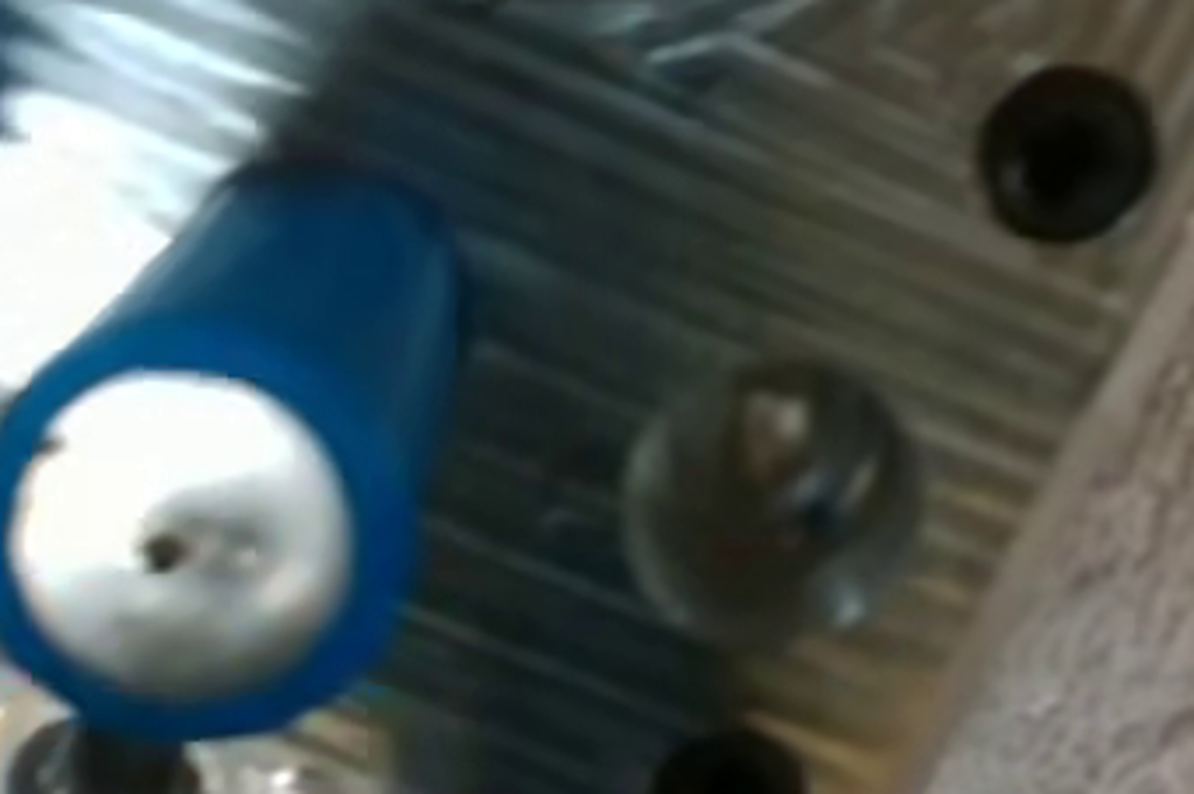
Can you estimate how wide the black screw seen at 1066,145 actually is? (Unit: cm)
To fit around the black screw seen at 1066,145, the fingers should spread 1.0 cm.

